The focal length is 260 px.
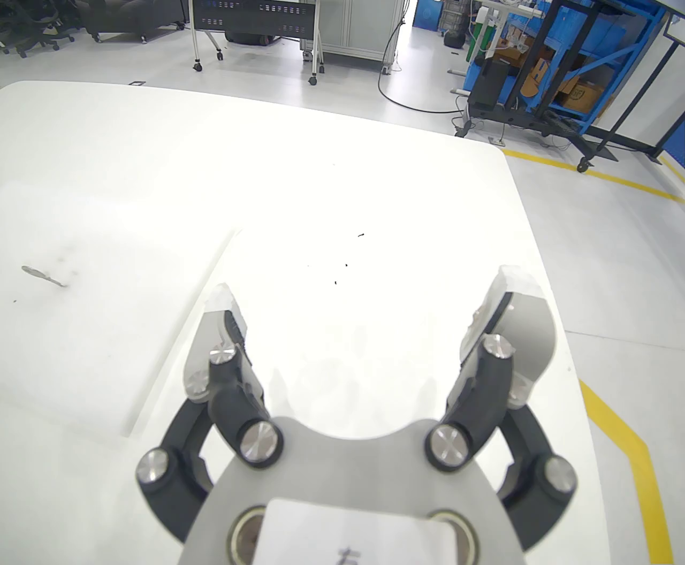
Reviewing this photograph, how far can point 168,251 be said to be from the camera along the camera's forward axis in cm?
24.6

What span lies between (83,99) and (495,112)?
2249 millimetres

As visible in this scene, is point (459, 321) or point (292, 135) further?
point (292, 135)

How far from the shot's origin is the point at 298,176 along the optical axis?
331mm

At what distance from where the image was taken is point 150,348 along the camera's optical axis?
0.19 m

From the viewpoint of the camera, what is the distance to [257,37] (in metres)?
2.77

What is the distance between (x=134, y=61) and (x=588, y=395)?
13.452 feet

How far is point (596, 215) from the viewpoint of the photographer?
139.8 cm

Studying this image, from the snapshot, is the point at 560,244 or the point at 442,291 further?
the point at 560,244

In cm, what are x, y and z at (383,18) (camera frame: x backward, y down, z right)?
(-217.8, -221.0, 38.4)

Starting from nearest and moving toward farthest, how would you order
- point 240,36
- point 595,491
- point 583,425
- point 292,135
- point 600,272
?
point 595,491 < point 583,425 < point 292,135 < point 600,272 < point 240,36

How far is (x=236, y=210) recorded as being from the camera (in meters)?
0.29

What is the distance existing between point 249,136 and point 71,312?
1.000 feet

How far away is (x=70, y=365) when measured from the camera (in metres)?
0.18

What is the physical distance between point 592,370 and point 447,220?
102.7 cm

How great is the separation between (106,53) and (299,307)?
412.7cm

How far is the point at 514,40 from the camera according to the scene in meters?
1.95

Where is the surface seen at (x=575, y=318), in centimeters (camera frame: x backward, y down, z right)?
(-96.8, 20.7, 93.2)

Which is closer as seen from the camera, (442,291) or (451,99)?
(442,291)

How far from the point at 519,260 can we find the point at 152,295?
37.6cm

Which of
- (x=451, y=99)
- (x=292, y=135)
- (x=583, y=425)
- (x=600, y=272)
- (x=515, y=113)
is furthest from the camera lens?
(x=451, y=99)

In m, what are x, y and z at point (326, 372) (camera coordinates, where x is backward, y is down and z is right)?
(-0.198, 0.082, -0.011)

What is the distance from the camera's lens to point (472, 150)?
409 mm
